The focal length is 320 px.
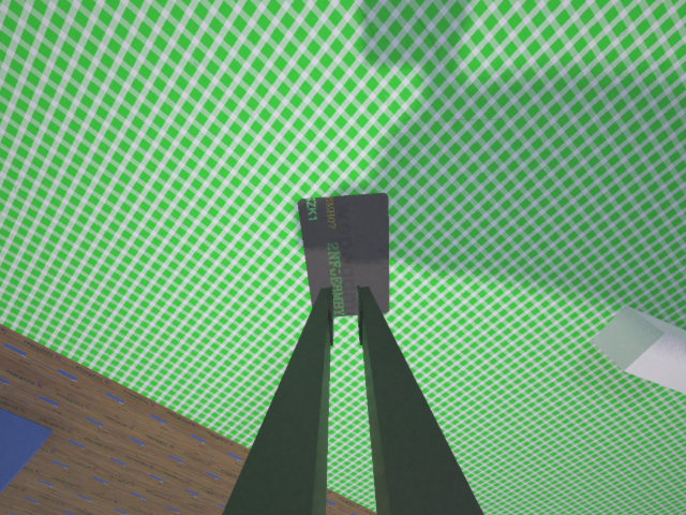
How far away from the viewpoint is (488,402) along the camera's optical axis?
26.4 cm

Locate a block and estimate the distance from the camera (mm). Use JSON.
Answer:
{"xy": [645, 348], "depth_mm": 202}

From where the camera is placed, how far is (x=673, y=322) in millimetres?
229

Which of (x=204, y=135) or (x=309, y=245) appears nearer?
(x=204, y=135)

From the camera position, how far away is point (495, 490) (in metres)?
0.319

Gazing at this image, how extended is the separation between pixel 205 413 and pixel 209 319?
100 mm

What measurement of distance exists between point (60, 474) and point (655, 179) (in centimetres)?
233.3

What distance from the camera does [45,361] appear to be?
1.219 metres

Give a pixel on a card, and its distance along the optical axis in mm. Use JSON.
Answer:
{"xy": [346, 248], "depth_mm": 200}

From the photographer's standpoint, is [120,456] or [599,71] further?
[120,456]

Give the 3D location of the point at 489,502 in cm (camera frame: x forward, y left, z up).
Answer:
(32.9, -15.2, -25.5)

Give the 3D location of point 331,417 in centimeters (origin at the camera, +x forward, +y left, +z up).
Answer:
(27.0, 1.0, -13.7)

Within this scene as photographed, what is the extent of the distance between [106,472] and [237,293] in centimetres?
197.9

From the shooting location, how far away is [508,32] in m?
0.152

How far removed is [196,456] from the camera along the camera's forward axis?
4.864ft

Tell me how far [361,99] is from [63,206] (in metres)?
0.184

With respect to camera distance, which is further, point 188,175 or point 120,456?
point 120,456

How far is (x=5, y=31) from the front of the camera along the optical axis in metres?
0.150

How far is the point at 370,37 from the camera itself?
152mm
